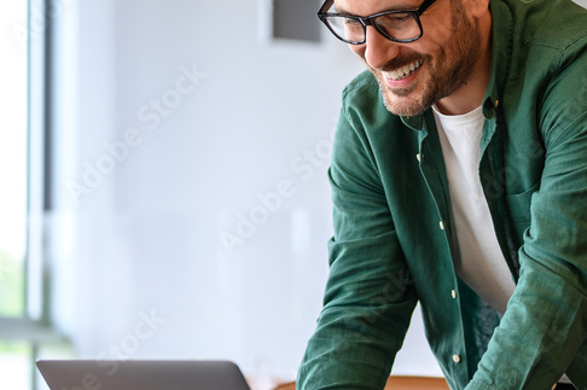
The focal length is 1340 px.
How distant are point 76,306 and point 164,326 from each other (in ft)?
1.47

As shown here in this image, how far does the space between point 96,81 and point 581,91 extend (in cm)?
532

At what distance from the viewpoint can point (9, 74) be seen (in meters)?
6.40

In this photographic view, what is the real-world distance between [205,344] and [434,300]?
4484 millimetres

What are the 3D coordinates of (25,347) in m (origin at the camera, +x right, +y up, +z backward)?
(-1.24, -0.71, -6.38)

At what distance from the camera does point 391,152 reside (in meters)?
1.85

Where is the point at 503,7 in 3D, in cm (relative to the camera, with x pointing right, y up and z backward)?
(29, 26, -182)

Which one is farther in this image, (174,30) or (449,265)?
(174,30)

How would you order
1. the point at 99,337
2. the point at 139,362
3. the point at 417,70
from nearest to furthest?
1. the point at 139,362
2. the point at 417,70
3. the point at 99,337

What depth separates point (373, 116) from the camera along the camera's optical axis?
1860 mm

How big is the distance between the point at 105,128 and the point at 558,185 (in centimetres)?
533

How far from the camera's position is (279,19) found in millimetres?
6220

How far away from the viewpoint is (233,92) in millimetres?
6637

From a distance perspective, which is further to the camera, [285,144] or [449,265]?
[285,144]

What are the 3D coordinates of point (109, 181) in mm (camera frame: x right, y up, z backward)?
(-909, 66, -6754)

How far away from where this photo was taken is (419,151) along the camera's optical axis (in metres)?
1.83

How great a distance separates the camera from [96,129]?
266 inches

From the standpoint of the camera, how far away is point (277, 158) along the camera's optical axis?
6561mm

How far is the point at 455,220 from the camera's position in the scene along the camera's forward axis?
1.88 m

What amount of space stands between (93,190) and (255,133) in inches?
33.8

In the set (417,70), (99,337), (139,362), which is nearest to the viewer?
(139,362)

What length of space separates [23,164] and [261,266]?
1273 millimetres

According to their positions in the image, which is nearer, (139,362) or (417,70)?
(139,362)
